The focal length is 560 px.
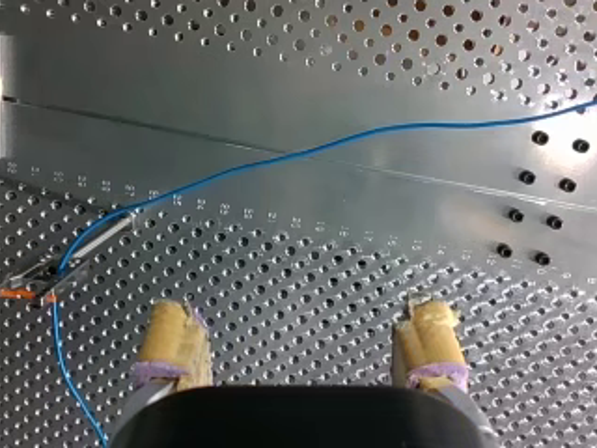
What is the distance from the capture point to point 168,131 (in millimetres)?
446

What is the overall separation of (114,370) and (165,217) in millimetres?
158

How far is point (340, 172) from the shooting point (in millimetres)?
442

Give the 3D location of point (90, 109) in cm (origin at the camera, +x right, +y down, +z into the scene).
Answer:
(-16.4, -9.0, 44.6)

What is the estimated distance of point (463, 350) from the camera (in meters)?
0.475

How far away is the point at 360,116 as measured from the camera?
428mm

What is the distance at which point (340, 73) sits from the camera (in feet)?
1.381

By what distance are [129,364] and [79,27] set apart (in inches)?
11.33

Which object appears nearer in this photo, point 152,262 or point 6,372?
point 152,262

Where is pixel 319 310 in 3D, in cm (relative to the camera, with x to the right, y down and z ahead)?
(1.8, 7.4, 47.8)

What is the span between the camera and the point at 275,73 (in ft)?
1.395

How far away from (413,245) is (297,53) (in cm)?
17.4

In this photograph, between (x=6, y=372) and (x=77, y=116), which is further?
(x=6, y=372)

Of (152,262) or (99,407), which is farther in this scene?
(99,407)

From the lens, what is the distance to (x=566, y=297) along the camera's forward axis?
17.86 inches

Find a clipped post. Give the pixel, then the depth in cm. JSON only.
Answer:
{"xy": [84, 249], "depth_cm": 39.2}

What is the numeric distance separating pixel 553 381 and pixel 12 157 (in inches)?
19.21

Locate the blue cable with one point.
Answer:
(346, 140)

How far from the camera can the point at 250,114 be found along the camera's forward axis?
0.436 m
